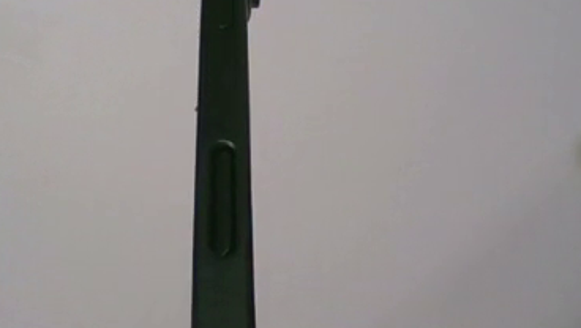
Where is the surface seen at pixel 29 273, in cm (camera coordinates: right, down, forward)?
(-20.3, 8.5, 50.7)

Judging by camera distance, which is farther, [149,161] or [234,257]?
[149,161]

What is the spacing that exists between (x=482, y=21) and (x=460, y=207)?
0.427 feet

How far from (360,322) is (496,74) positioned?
0.657 feet

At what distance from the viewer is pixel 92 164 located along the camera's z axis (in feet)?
1.645

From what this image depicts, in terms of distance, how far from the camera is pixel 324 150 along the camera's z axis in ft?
1.639

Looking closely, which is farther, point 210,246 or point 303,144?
point 303,144

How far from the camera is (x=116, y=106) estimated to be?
0.498 m

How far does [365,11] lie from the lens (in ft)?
1.619

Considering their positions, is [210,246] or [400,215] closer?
[210,246]

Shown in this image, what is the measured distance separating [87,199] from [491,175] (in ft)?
0.964

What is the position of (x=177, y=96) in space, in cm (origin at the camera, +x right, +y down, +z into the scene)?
(-8.4, -4.9, 49.9)

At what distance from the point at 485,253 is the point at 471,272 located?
0.017 meters

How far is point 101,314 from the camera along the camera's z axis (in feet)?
1.671

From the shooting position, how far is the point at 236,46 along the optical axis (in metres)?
0.112

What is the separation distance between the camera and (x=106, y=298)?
1.669ft

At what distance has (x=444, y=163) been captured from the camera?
50.0cm

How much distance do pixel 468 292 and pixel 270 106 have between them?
195mm

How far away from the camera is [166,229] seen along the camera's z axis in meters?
0.506

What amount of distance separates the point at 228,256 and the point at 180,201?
1.383 feet

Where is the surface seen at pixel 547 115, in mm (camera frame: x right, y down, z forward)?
(175, -33, 496)
